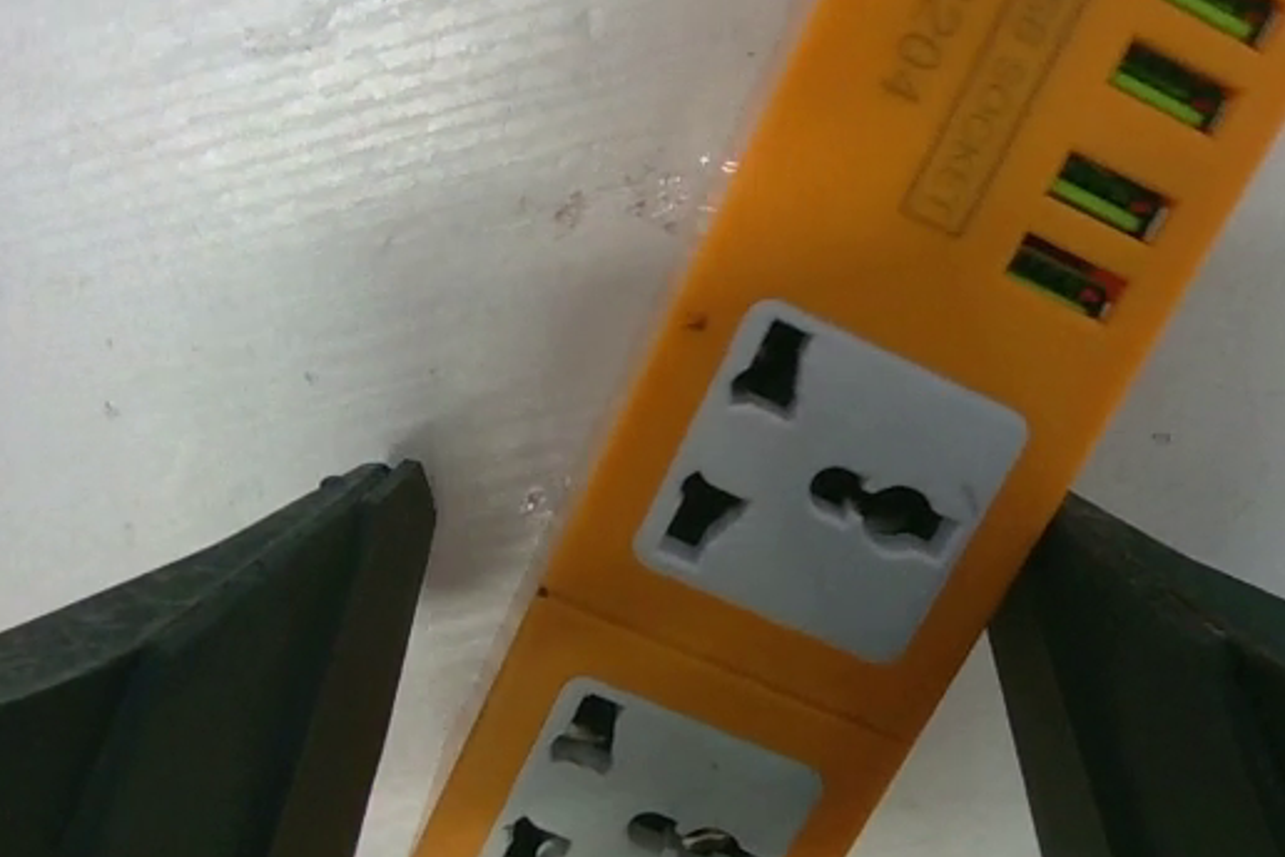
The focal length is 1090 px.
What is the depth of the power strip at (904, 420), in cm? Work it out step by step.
Real size ≈ 4.8 cm
Endpoints: (671, 304), (1061, 499)
Apparent size = √((1061 − 671)² + (499 − 304)²) = 436 px
Distance from the camera = focal length × real size ÷ apparent size = 1090 × 4.8 ÷ 436 = 12.0 cm
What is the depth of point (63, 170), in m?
0.138
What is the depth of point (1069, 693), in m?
0.108
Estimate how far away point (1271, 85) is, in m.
0.108
